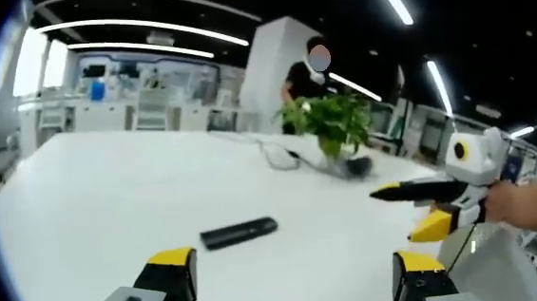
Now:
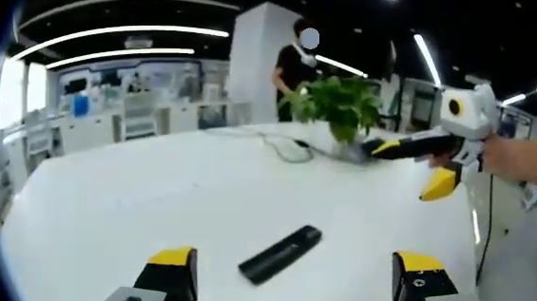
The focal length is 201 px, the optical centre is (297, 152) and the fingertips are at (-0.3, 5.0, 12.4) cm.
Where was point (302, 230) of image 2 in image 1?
[262, 220]
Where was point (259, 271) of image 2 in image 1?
[218, 242]
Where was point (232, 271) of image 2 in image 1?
[195, 238]
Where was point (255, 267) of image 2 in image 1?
[215, 238]
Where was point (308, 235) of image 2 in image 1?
[266, 225]
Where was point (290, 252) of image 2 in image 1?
[246, 234]
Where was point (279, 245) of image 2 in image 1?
[239, 227]
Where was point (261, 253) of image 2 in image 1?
[222, 229]
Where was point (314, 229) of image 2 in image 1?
[273, 221]
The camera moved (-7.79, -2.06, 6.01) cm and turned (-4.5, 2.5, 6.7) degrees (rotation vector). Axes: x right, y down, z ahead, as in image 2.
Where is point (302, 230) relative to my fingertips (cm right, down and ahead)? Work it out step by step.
Same point in image 1: (262, 220)
Lens distortion: small
Corrected for the turn = (262, 220) rotated by (4.5, -2.5, -6.7) degrees = (261, 207)
Parallax in x = 261 - 302 = -41 px
Pixels from centre = 261 - 297 = -36 px
Depth = (focal length · move right - pixels from centre · move ahead) / parallax = (201 · (-7.79) - (-36) · 6.01) / (-41) = (-1565.79 - (-216.36)) / (-41) = -1349.43 / (-41) = 32.9 cm
Right of the camera ≈ 0.9 cm
Down from the camera ≈ 13.5 cm
Offset = (right, down, depth) - fingertips = (0.9, 13.5, 32.9) - (-0.3, 5.0, 12.4) = (1.2, 8.5, 20.5) cm
Would the fingertips close on that exact spot? no
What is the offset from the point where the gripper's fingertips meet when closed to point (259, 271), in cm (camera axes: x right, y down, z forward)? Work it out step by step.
Same point in image 1: (218, 242)
Lens distortion: too large to triangulate
Depth ≈ 23.0 cm
Right of the camera ≈ -5.0 cm
Down from the camera ≈ 15.8 cm
Offset = (right, down, depth) - fingertips = (-5.0, 15.8, 23.0) - (-0.3, 5.0, 12.4) = (-4.7, 10.8, 10.6) cm
Would the fingertips close on that exact spot? no
